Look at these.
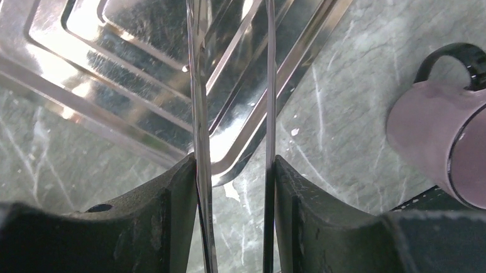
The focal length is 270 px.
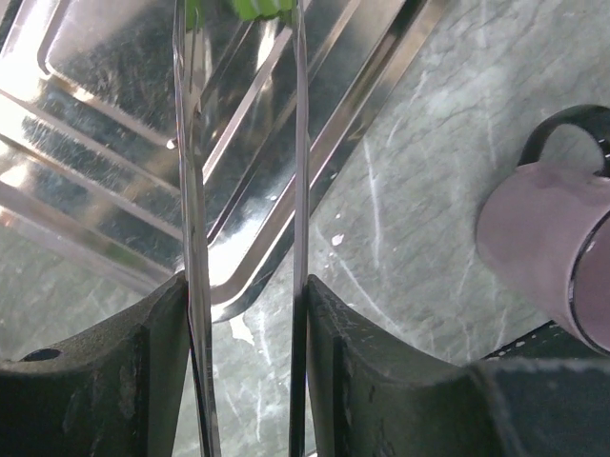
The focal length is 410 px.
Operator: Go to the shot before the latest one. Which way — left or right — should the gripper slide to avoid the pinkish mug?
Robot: left
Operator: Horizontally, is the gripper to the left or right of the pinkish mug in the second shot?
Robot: left
